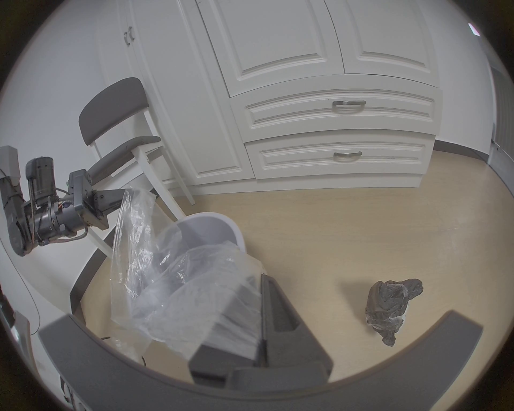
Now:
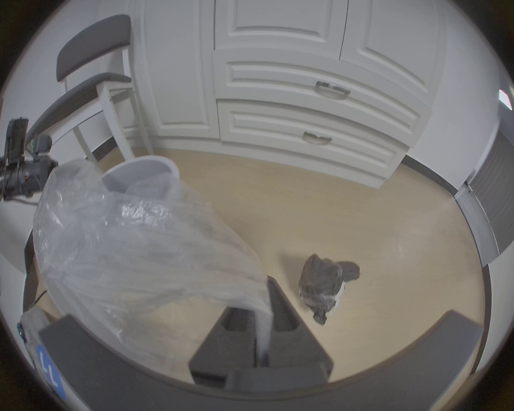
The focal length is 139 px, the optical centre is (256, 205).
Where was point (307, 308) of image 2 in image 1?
[375, 332]
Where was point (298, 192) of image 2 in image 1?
[343, 215]
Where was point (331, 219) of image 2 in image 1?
[382, 234]
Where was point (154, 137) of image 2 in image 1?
[192, 186]
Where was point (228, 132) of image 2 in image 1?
[261, 170]
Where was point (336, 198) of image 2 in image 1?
[381, 210]
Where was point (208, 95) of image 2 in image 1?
[235, 141]
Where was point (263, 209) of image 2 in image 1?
[313, 240]
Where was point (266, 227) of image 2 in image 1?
[320, 258]
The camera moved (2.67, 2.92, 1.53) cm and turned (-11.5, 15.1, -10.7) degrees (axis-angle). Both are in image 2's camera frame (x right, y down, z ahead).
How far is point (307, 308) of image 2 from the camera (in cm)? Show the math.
Match in image 1: (375, 332)
Lens distortion: too large to triangulate
Depth by eye ≈ 26.7 cm
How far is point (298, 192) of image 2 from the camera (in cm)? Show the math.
Match in image 1: (343, 215)
Lens distortion: too large to triangulate
Depth by eye ≈ 50.4 cm
